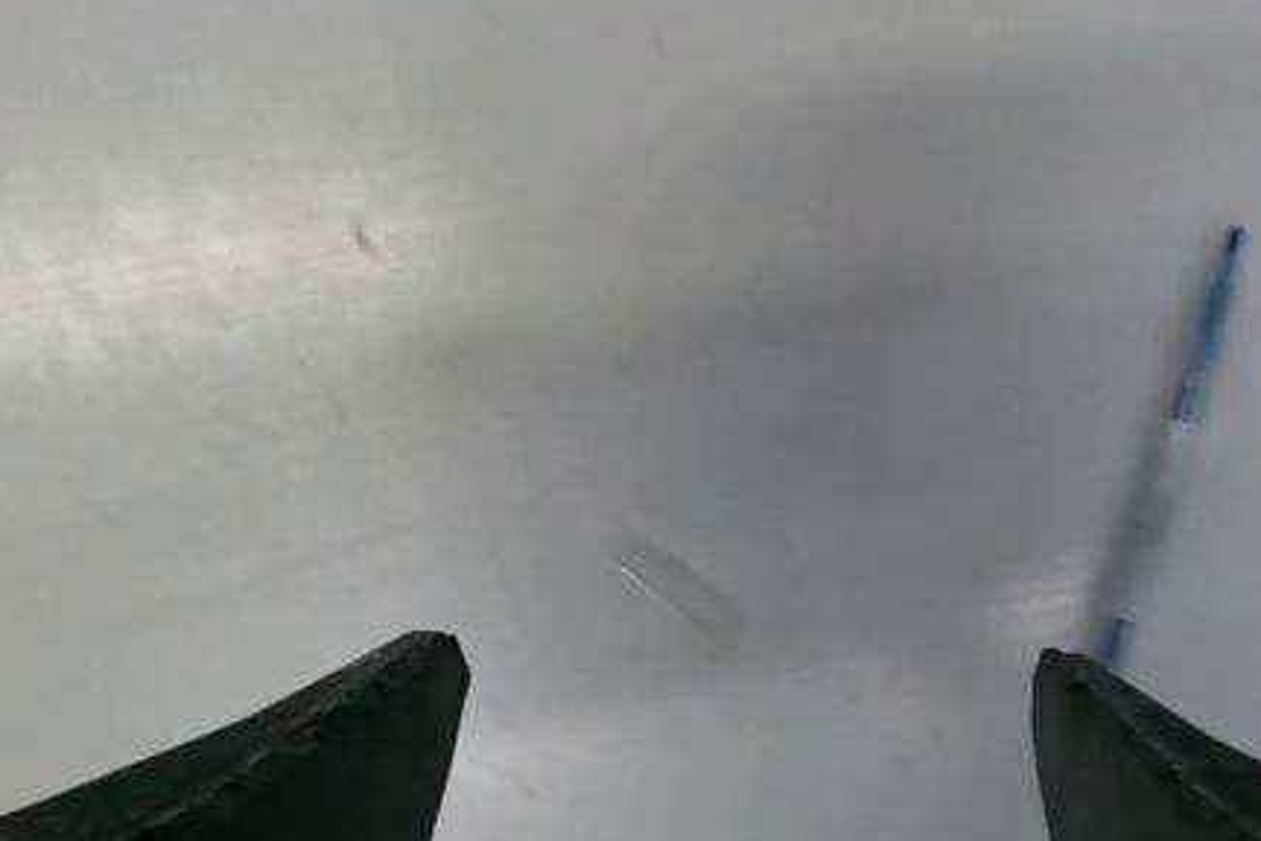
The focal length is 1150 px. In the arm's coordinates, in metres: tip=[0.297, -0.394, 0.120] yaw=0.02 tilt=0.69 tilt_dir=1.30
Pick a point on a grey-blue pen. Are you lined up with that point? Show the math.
Grey-blue pen: at (1131, 570)
Going straight down, the gripper lands at: (650, 507)
Offset right in the picture ~ 0.115 m
Offset up in the picture ~ -0.019 m
Picture right, in the arm's axes = (cos(yaw), sin(yaw)) = (cos(0.02), sin(0.02)) = (1.000, 0.020)
Picture up, in the arm's axes = (-sin(yaw), cos(yaw)) = (-0.020, 1.000)
Move = offset right * picture right + offset up * picture up = 0.115 * (1.000, 0.020) + (-0.019) * (-0.020, 1.000) = (0.115, -0.017) m
New position = tip + move = (0.297, -0.394) + (0.115, -0.017) = (0.412, -0.411) m
Distance to move = sqrt(0.115**2 + (-0.017)**2) = 0.116 m
Lined up (within 0.02 m)? 0.116 >= 0.02, so no
